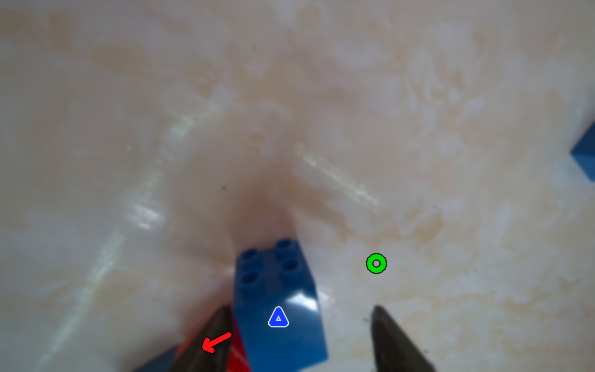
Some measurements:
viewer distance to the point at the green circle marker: 135 mm
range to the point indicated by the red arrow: 72 mm
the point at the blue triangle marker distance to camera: 92 mm
